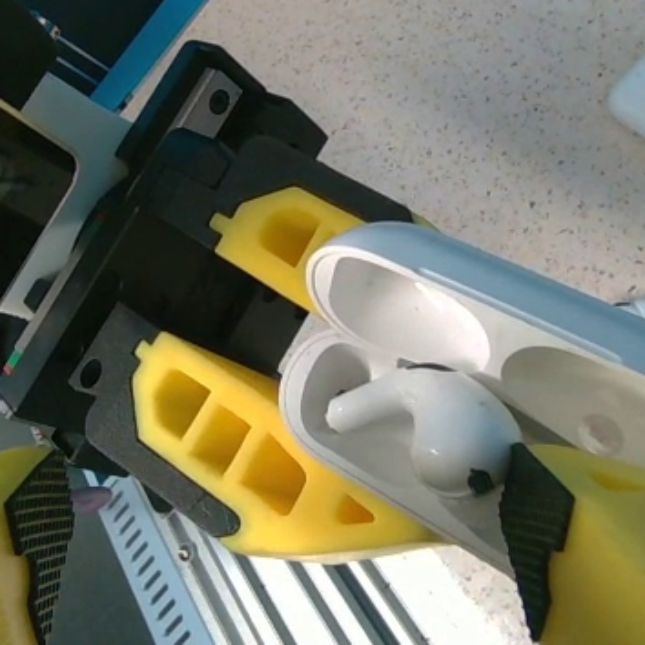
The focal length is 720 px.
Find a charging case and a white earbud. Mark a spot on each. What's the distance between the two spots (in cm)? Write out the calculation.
Charging case: at (593, 378), depth ≈ 9.1 cm
White earbud: at (467, 432), depth ≈ 9.5 cm
Offset across the image ≈ 1.7 cm
Depth offset = 9.5 − 9.1 = 0.4 cm
Distance = √(offset across the image² + depth offset²) = √(1.7² + 0.4²) = 1.7 cm
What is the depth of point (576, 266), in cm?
38.4
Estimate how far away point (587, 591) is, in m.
0.070
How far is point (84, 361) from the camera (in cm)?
14.7
